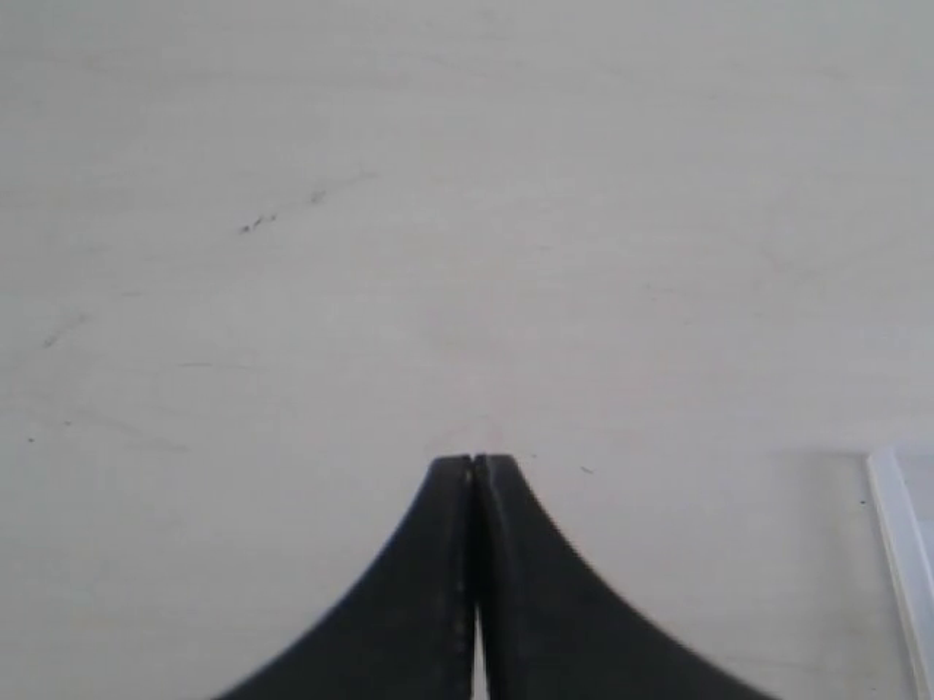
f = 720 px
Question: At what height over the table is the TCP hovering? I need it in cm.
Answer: 11.4

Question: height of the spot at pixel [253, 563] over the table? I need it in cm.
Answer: 0.0

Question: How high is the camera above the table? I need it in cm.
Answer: 23.6

